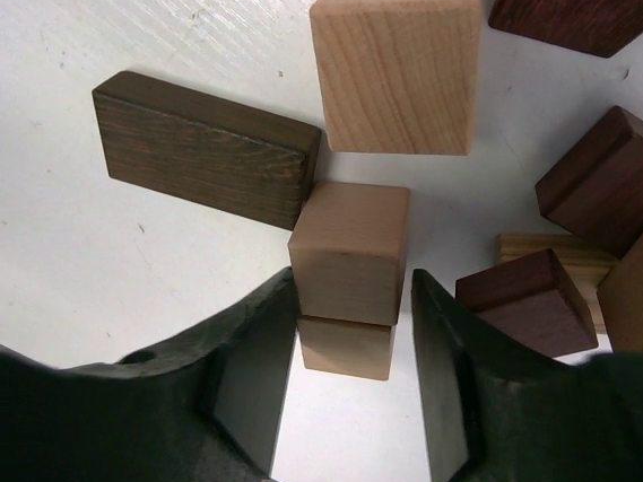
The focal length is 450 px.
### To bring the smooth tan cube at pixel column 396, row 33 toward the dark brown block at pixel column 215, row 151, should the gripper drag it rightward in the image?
no

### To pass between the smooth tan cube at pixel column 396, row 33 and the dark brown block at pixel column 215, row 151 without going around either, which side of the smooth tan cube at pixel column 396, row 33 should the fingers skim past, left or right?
left

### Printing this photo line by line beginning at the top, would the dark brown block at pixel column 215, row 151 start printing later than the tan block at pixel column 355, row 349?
no

